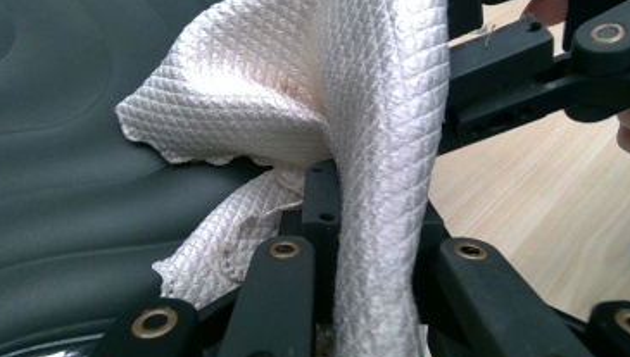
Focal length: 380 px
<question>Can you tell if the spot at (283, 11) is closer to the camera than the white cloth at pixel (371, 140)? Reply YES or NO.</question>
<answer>NO</answer>
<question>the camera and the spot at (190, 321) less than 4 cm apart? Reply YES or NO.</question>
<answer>NO</answer>
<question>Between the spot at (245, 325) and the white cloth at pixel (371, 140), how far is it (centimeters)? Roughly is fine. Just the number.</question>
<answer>4</answer>
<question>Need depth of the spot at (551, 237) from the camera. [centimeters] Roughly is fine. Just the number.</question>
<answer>24</answer>
